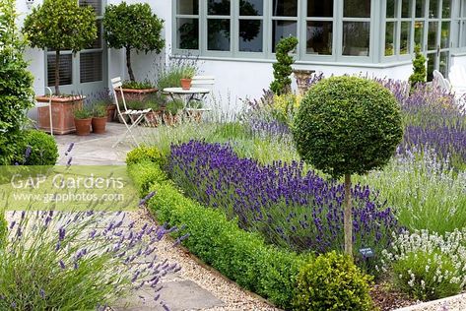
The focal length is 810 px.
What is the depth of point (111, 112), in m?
14.602
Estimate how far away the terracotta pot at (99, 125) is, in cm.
1322.7
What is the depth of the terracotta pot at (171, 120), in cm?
1089.1
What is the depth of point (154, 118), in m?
13.891
